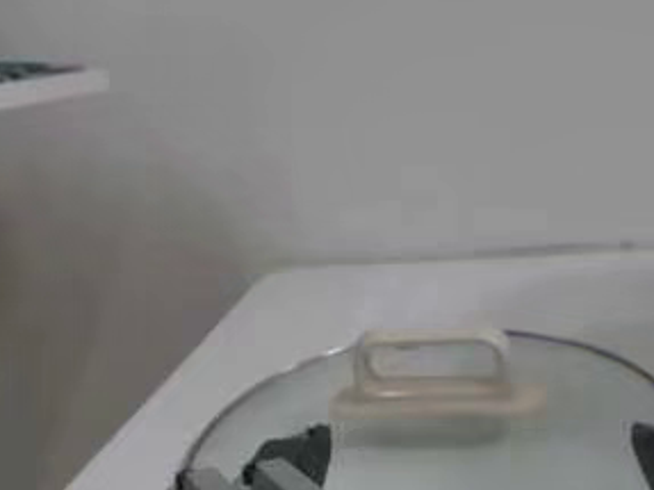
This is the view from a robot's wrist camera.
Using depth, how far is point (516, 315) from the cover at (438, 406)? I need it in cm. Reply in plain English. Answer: The estimated distance from the cover at (438, 406) to point (516, 315) is 20.0 centimeters.
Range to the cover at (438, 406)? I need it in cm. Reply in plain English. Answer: The z-distance from the camera to the cover at (438, 406) is 40.6 centimeters.
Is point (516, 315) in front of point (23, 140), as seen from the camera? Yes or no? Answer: Yes.
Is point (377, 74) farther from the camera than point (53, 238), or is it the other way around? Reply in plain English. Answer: When point (377, 74) and point (53, 238) are compared by camera distance, the farther is point (53, 238).
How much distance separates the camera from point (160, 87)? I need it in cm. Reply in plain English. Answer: The estimated depth of point (160, 87) from the camera is 77.3 centimeters.
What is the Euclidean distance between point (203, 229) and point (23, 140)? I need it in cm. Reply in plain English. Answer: A string stretched from point (203, 229) to point (23, 140) would measure 20.6 centimeters.
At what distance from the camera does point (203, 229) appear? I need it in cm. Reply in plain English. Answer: Seen from the camera, point (203, 229) lies at a depth of 80.6 centimeters.
